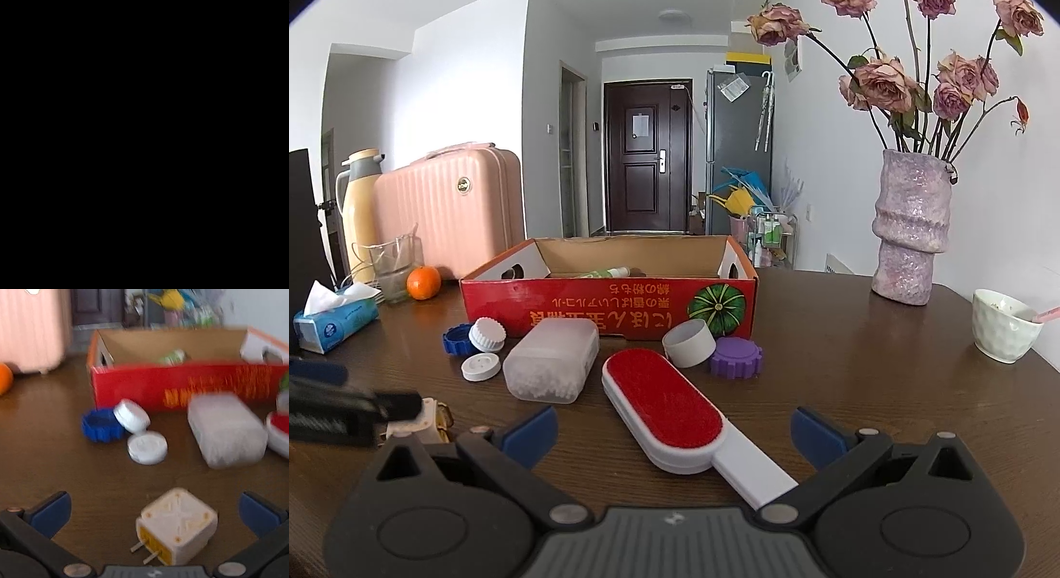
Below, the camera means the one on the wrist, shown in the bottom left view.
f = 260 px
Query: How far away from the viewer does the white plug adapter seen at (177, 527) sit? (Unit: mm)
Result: 164 millimetres
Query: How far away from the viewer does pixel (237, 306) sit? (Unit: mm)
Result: 1621 millimetres
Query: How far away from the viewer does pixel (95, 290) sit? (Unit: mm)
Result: 4097 millimetres
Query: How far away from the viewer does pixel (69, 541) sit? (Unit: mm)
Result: 191 millimetres
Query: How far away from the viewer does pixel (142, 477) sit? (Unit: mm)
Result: 251 millimetres
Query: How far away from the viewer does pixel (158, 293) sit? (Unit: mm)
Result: 2586 millimetres
